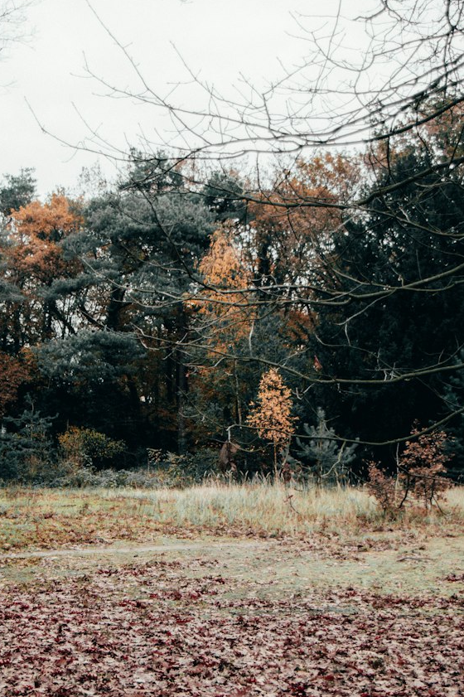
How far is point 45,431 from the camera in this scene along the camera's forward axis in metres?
23.8

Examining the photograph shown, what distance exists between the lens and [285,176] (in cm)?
278

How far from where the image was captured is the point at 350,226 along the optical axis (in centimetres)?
372

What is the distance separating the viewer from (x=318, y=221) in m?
7.29

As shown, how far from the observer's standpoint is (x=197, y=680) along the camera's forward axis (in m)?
4.69

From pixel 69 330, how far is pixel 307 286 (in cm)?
2649

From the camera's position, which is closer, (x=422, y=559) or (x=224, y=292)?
(x=224, y=292)

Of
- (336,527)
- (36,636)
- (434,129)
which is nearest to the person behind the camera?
(434,129)

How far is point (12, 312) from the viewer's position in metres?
28.1

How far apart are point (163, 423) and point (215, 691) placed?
24.0m

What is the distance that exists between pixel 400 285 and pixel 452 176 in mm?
899

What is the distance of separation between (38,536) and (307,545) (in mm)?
4405

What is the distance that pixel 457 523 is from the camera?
12.7 m

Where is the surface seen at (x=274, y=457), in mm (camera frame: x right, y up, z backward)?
(1040, -2695, -17185)

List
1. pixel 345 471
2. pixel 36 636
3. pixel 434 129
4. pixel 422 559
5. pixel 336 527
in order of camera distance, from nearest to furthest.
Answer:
pixel 434 129, pixel 36 636, pixel 422 559, pixel 336 527, pixel 345 471

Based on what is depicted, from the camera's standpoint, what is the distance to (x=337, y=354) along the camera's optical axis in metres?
18.5

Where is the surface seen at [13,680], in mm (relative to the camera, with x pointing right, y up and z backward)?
(-1530, -2323, -4753)

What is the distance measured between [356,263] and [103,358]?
23055 mm

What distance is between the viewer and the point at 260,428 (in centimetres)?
1580

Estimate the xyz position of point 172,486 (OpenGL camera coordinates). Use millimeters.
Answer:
(-1639, -3829, -19194)

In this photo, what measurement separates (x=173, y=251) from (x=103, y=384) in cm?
2477

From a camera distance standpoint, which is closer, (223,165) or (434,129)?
(223,165)

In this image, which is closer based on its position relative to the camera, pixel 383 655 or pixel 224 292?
pixel 224 292
